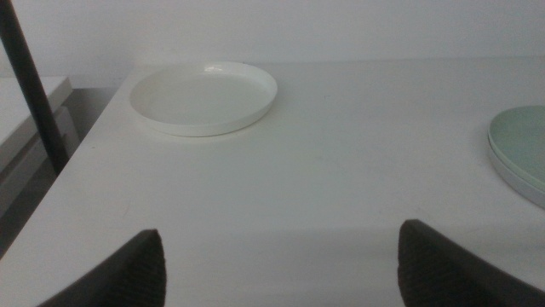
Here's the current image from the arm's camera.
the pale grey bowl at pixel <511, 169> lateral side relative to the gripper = right
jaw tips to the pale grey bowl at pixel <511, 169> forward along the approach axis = 211 mm
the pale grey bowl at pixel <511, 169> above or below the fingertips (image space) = above
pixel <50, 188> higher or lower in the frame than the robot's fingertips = higher
